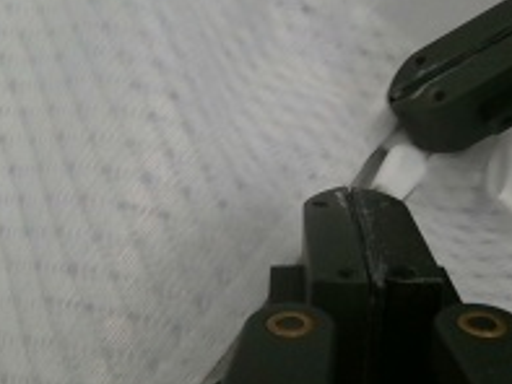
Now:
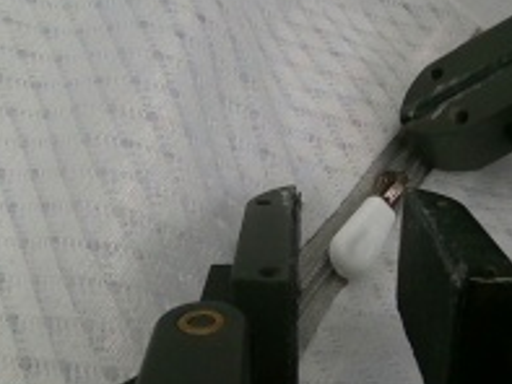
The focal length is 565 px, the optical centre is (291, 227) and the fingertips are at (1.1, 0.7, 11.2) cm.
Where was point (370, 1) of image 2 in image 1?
[328, 48]
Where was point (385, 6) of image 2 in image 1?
[343, 53]
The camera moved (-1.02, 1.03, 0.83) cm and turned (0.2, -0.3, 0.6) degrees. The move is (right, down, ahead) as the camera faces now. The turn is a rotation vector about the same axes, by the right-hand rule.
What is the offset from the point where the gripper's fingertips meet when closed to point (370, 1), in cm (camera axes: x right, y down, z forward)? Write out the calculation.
Same point in image 1: (328, 48)
Lens distortion: small
Without the rotation = (328, 48) rotated by (-0.2, 0.3, -0.6) degrees = (329, 50)
Disparity in y = 50 − 1 = 49 px
Pixels from centre = 50 − 227 = -177 px
Depth = (focal length × move down − pixels from centre × move ahead) ÷ disparity = (565 × 1.03 − (-177) × 0.83) ÷ 49 = (581.95 − (-146.91)) ÷ 49 = 728.86 ÷ 49 = 14.9 cm
Right of the camera = (x − centre x) × depth ÷ focal length = (370 − 291) × 14.9 ÷ 565 = 2.1 cm
Down from the camera = (y − centre y) × depth ÷ focal length = (1 − 227) × 14.9 ÷ 565 = -6.0 cm
Offset = (right, down, depth) − fingertips = (2.1, -6.0, 14.9) − (1.1, 0.7, 11.2) = (1.0, -6.7, 3.7) cm
Would closing now pinch that exact spot? no
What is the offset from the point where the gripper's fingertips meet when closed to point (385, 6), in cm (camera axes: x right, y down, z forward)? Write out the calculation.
Same point in image 1: (343, 53)
Lens distortion: small
Without the rotation = (343, 53) rotated by (-0.2, 0.3, -0.6) degrees = (344, 55)
Disparity in y = 55 − 6 = 49 px
Pixels from centre = 55 − 227 = -172 px
Depth = (focal length × move down − pixels from centre × move ahead) ÷ disparity = (565 × 1.03 − (-172) × 0.83) ÷ 49 = (581.95 − (-142.76)) ÷ 49 = 724.71 ÷ 49 = 14.8 cm
Right of the camera = (x − centre x) × depth ÷ focal length = (385 − 291) × 14.8 ÷ 565 = 2.5 cm
Down from the camera = (y − centre y) × depth ÷ focal length = (6 − 227) × 14.8 ÷ 565 = -5.8 cm
Offset = (right, down, depth) − fingertips = (2.5, -5.8, 14.8) − (1.1, 0.7, 11.2) = (1.4, -6.5, 3.6) cm
Would closing now pinch that exact spot? no
